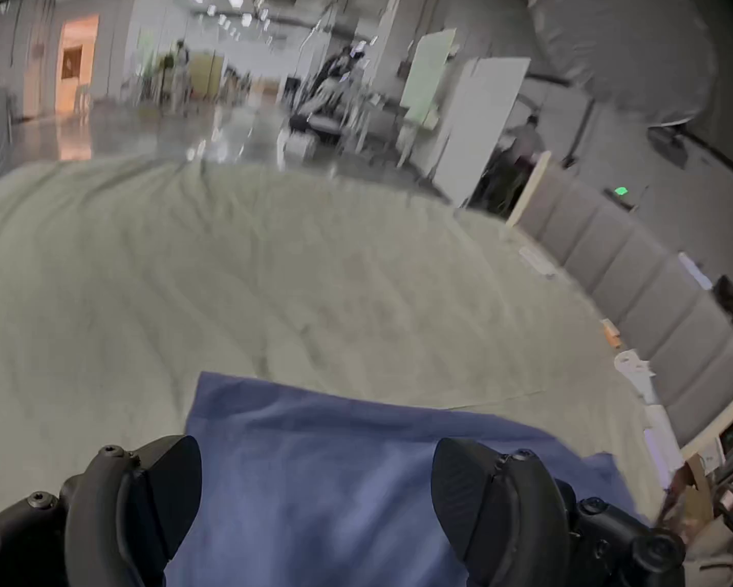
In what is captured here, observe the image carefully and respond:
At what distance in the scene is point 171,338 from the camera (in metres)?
0.24

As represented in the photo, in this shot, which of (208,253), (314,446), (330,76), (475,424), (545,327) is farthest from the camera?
(330,76)

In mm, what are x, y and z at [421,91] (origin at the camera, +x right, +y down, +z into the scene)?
(833, -2699, 3320)

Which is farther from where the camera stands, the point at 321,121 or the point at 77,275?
the point at 321,121

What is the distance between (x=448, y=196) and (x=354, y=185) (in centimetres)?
253.7

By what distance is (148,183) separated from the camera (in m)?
0.46

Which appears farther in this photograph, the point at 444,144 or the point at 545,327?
the point at 444,144

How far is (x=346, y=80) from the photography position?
3.28 meters

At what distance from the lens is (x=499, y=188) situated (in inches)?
166.61

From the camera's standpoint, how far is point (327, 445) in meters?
0.22

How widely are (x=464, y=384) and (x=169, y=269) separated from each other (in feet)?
1.31

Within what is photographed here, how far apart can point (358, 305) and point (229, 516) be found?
29.0 cm

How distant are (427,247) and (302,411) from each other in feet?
1.61

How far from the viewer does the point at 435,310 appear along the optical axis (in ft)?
1.48

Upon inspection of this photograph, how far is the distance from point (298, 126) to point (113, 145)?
220.8 centimetres

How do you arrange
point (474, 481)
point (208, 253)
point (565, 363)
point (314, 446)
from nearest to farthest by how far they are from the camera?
point (474, 481) → point (314, 446) → point (208, 253) → point (565, 363)

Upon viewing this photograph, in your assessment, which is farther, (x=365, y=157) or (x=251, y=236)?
(x=365, y=157)

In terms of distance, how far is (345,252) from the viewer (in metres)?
0.48

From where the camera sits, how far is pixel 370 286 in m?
0.43

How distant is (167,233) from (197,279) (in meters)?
0.12

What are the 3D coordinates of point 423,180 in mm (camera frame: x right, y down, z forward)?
(758, -1449, 3564)

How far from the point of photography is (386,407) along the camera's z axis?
0.27 m

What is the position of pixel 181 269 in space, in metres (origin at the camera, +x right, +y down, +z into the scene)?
(-0.229, -0.033, 0.314)
